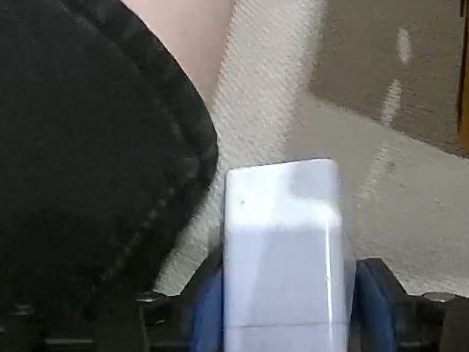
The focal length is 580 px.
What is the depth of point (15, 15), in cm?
12.5
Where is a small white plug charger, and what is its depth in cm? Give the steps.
Pixel: (284, 263)
Opposite edges: (222, 263), (354, 263)
Size in the image = 354 - 222 = 132 px
True size ~ 3.2 cm
Depth = focal length * true size / size in the image = 580 * 3.2 / 132 = 14.1 cm
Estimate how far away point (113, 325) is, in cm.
9.0
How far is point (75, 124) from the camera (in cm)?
12.9
